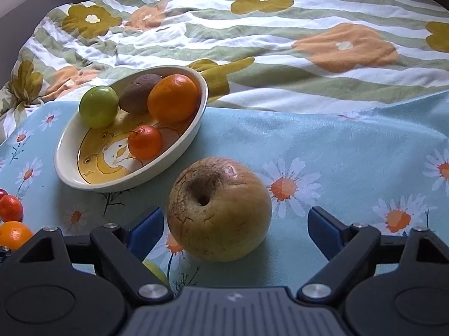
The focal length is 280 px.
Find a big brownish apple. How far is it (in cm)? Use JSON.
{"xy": [219, 214], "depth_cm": 15.0}
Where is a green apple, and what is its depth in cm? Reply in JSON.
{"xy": [99, 105], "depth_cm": 30.5}
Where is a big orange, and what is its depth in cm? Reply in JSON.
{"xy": [173, 100], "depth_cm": 27.6}
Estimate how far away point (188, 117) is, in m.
0.293
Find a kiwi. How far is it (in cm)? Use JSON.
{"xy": [134, 98], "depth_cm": 31.3}
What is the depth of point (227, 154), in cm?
26.4
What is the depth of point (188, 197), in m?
0.153
